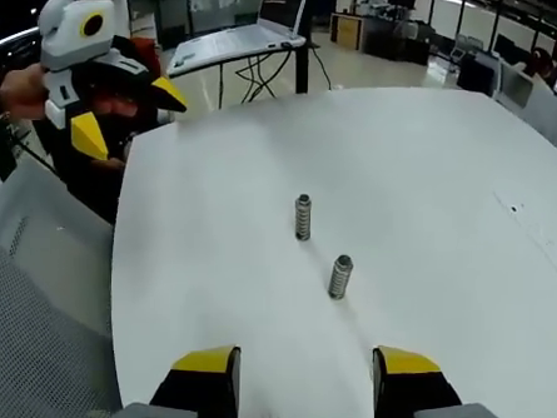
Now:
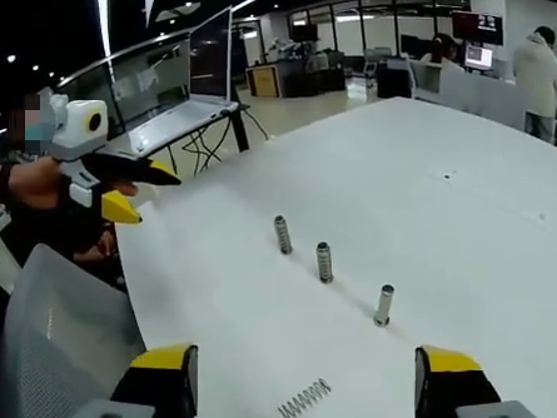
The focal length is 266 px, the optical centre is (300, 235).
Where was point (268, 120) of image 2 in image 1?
[337, 69]
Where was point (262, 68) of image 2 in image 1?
[348, 17]
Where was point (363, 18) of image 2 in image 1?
[465, 4]
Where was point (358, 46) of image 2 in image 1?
[451, 29]
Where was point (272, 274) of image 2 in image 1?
[273, 259]
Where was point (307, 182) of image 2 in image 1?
[357, 152]
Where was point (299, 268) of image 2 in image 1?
[312, 264]
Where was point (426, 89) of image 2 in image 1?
[509, 96]
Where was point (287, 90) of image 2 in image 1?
[367, 46]
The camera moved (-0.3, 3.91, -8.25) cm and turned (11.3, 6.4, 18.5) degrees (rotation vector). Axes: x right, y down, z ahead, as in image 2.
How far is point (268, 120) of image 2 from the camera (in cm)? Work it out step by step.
In image 1: (337, 69)
Lens distortion: too large to triangulate
Estimated depth ≈ 352.3 cm
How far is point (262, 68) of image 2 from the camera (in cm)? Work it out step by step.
In image 1: (348, 17)
Lens distortion: too large to triangulate
Estimated depth ≈ 445.5 cm
